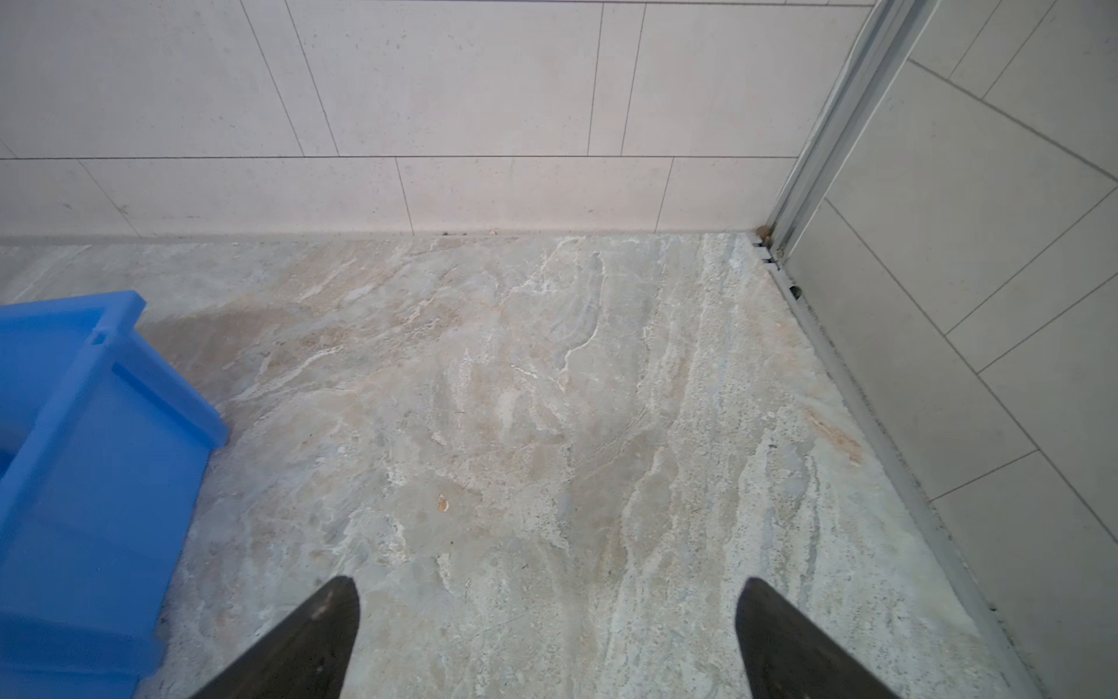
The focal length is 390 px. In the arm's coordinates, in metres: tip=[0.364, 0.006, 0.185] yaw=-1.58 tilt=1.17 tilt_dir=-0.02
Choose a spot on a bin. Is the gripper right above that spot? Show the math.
Bin: at (91, 454)
Going straight down, the gripper lands at: (545, 666)
Offset right in the image ≈ -0.241 m
Offset up in the image ≈ 0.076 m
Image right, in the arm's axes = (cos(yaw), sin(yaw)) = (cos(-1.58), sin(-1.58)) = (-0.009, -1.000)
Image up, in the arm's axes = (-sin(yaw), cos(yaw)) = (1.000, -0.009)
Move = offset right * image right + offset up * image up = -0.241 * (-0.009, -1.000) + 0.076 * (1.000, -0.009) = (0.078, 0.240) m
New position = tip + move = (0.364, 0.006) + (0.078, 0.240) = (0.442, 0.246) m
Distance to move = sqrt(0.078^2 + 0.240^2) = 0.252 m
Lined up (within 0.02 m)? 0.252 >= 0.02, so no
